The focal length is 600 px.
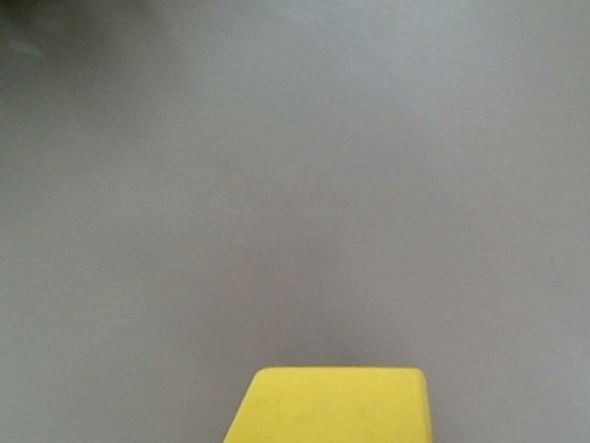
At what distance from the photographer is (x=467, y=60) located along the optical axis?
384 mm

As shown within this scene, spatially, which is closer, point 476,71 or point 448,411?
point 476,71

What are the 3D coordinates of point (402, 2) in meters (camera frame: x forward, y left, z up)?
(0.384, -0.069, 0.138)

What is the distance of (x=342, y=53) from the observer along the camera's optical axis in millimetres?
392

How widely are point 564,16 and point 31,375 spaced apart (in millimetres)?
435

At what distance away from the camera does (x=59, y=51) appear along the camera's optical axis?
410mm

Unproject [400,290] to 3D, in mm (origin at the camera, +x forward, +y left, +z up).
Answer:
(405, -73, -48)

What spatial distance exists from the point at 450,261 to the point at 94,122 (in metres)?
0.251

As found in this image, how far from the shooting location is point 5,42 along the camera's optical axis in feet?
1.353

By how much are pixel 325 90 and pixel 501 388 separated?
0.787 ft

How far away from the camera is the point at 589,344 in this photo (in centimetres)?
39.6

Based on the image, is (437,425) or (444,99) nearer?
(444,99)

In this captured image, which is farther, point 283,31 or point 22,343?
point 22,343

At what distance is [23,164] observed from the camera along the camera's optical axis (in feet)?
1.381

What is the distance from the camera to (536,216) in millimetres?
390

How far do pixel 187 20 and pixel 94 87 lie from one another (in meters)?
0.073

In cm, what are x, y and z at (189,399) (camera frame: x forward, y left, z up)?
(43.0, 7.5, -12.7)

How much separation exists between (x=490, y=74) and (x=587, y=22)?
0.070 meters

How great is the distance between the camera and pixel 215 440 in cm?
43.2

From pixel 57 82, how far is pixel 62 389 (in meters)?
0.210

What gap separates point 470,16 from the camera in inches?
14.98
